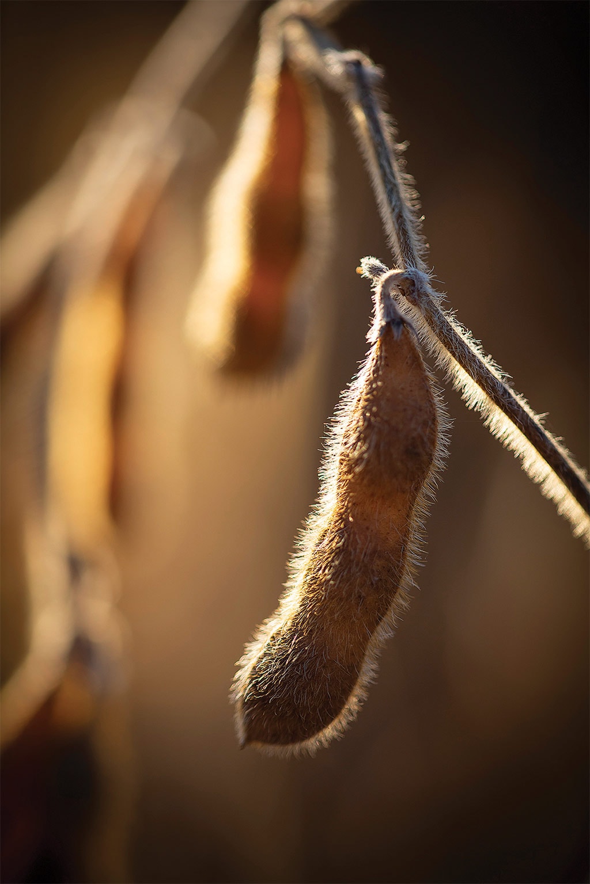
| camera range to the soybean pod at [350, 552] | 6.8 cm |
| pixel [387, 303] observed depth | 6.5 cm |
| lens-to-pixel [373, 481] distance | 6.6 cm |
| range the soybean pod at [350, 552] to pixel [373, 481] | 0.8 cm |
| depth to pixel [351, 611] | 6.8 cm |
